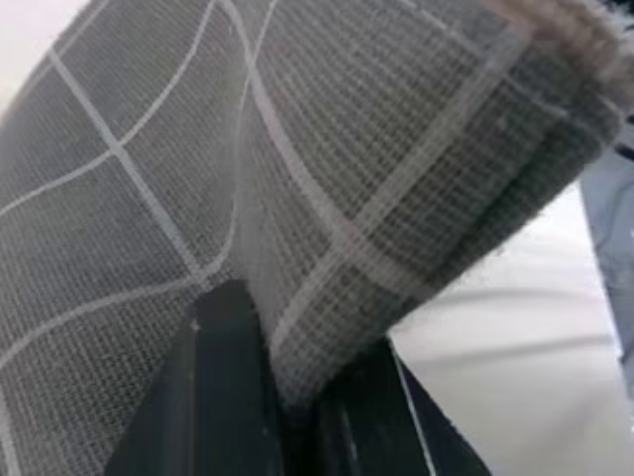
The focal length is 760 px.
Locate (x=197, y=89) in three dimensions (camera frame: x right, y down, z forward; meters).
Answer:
(-0.020, -0.024, 0.120)

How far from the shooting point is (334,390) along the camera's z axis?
65 mm

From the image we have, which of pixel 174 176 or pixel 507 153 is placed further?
pixel 174 176

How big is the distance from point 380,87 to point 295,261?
0.017 m

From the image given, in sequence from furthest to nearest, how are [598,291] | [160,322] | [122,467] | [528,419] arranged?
[598,291], [528,419], [160,322], [122,467]

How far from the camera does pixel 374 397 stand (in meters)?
0.065

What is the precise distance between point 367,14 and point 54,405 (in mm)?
61

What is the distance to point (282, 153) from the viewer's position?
0.252ft

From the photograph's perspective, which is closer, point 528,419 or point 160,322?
point 160,322

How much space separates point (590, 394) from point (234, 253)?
223 mm

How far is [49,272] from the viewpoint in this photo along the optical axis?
114 millimetres

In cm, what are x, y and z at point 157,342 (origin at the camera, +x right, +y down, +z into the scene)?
(-2.2, 1.4, 9.8)

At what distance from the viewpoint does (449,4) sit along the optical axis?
67mm

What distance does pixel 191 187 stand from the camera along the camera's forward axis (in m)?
0.111

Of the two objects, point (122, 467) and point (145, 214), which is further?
point (145, 214)

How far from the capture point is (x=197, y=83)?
0.394ft

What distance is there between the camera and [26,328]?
107mm

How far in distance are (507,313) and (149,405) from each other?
0.267 metres

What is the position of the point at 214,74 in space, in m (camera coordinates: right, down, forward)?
(-0.016, -0.025, 0.117)

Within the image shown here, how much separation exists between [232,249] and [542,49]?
0.049m

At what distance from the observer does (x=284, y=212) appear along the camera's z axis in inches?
2.88

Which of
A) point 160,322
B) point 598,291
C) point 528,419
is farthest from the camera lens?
point 598,291

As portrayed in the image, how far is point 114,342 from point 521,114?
0.203 feet
